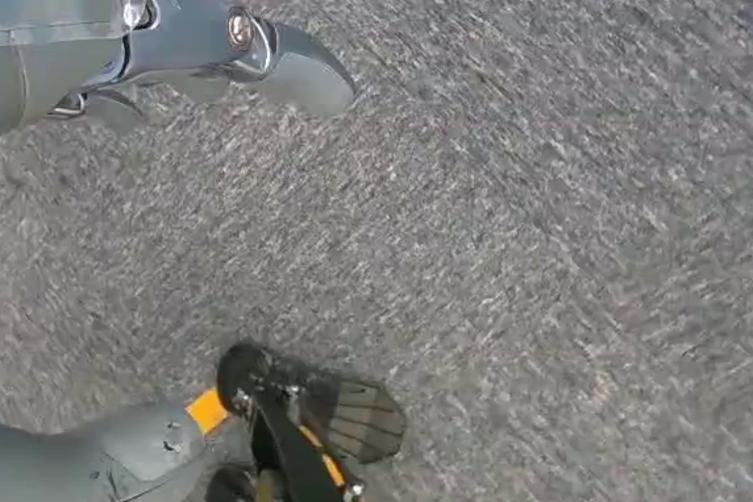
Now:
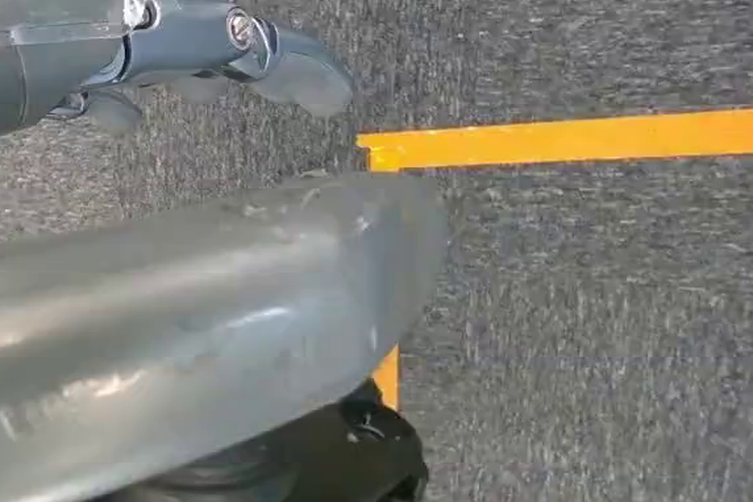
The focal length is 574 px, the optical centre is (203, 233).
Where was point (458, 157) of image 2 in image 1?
hidden
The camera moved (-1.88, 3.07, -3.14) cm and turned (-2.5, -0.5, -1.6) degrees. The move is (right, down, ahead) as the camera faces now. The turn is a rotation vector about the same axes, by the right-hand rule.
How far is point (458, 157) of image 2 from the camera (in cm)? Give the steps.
Match in image 1: hidden, so can't triangulate
Depth ~ 22.9 cm
